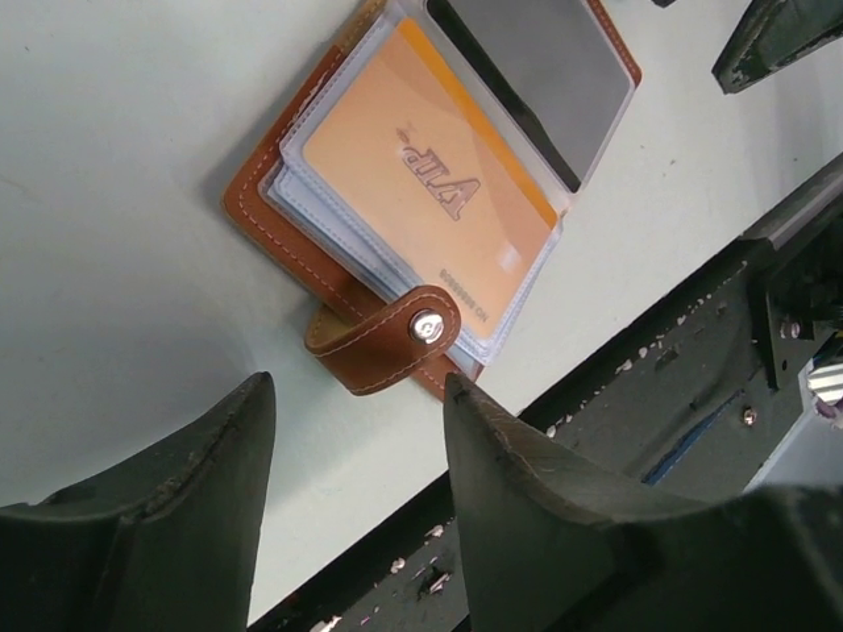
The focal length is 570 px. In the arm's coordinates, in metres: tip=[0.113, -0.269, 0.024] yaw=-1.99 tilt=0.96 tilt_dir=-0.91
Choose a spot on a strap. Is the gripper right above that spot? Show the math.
Strap: at (370, 352)
Spot straight below the gripper: (343, 381)
Offset right in the picture ≈ 0.004 m
Offset up in the picture ≈ 0.008 m
Picture right, in the arm's axes = (cos(yaw), sin(yaw)) = (cos(-1.99), sin(-1.99)) = (-0.407, -0.913)
Picture up, in the arm's axes = (-sin(yaw), cos(yaw)) = (0.913, -0.407)
Move = offset right × picture right + offset up × picture up = 0.004 × (-0.407, -0.913) + 0.008 × (0.913, -0.407) = (0.006, -0.007) m
Goal = tip + move = (0.113, -0.269) + (0.006, -0.007) = (0.119, -0.276) m
Distance to move = √(0.006² + (-0.007)²) = 0.009 m
Lined up (within 0.02 m)? 0.009 < 0.02, so yes
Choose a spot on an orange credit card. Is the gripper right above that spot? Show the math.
Orange credit card: at (405, 150)
Spot straight below the gripper: (343, 381)
Offset right in the picture ≈ 0.020 m
Offset up in the picture ≈ 0.064 m
Picture right, in the arm's axes = (cos(yaw), sin(yaw)) = (cos(-1.99), sin(-1.99)) = (-0.407, -0.913)
Picture up, in the arm's axes = (-sin(yaw), cos(yaw)) = (0.913, -0.407)
Move = offset right × picture right + offset up × picture up = 0.020 × (-0.407, -0.913) + 0.064 × (0.913, -0.407) = (0.050, -0.044) m
Goal = tip + move = (0.113, -0.269) + (0.050, -0.044) = (0.163, -0.313) m
Distance to move = √(0.050² + (-0.044)²) = 0.067 m
Lined up (within 0.02 m)? 0.067 ≥ 0.02, so no
